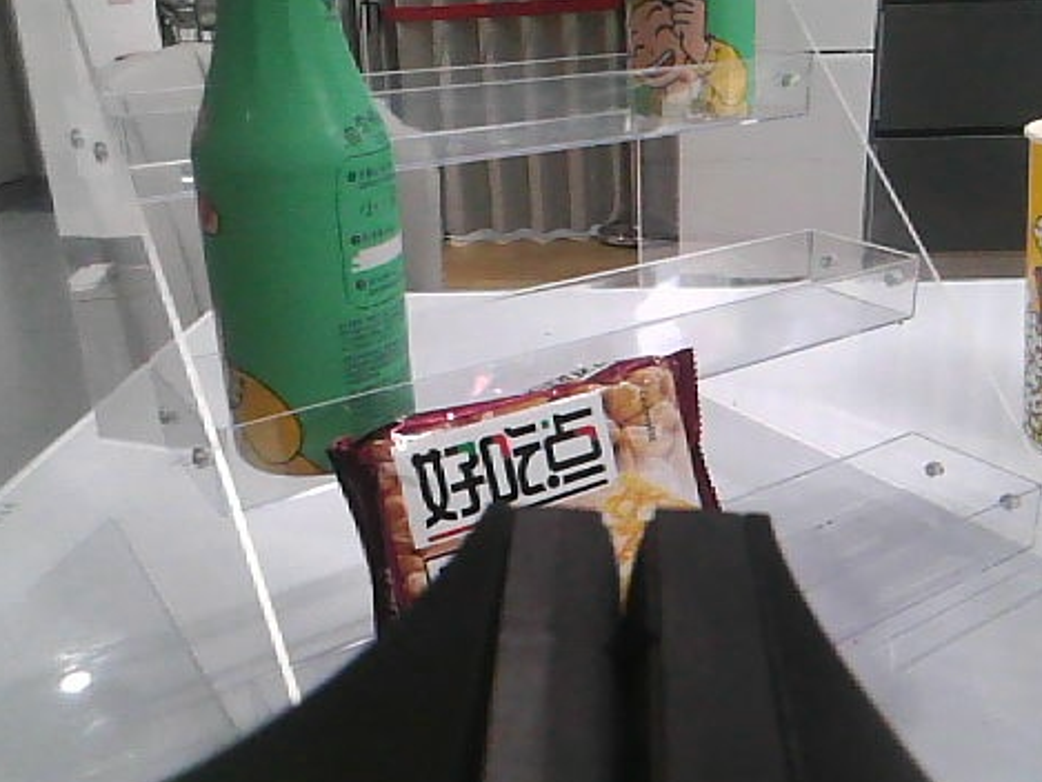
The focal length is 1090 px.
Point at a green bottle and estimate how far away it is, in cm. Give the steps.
Position in the image: (294, 161)
Edge pixels: (194, 173), (390, 146)
Size in pixels = √((390 - 194)² + (173 - 146)²) = 198 px
Actual size ≈ 6.3 cm
Depth = focal length × actual size / size in pixels = 1090 × 6.3 / 198 = 34.7 cm
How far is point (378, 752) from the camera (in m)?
0.07
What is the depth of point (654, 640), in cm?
8.8
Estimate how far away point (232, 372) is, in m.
0.38
